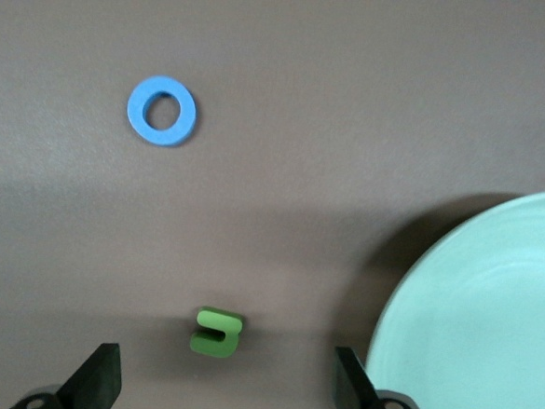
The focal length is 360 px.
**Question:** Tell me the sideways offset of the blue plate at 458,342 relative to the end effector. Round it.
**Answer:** right by 0.13 meters

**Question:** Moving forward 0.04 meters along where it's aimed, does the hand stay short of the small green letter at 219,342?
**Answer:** no

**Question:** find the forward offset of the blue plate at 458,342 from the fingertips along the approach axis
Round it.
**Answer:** 0.03 meters

